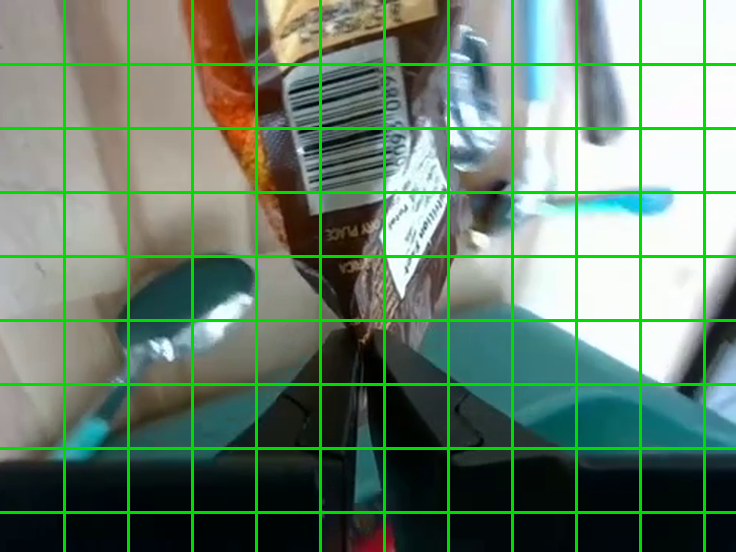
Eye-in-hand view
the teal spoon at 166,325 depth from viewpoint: 17 cm.
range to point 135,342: 17 cm.
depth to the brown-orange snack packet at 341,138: 9 cm.
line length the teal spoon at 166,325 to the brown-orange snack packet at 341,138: 11 cm.
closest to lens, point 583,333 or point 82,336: Point 82,336.
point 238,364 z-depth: 21 cm.
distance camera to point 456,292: 25 cm.
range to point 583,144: 24 cm.
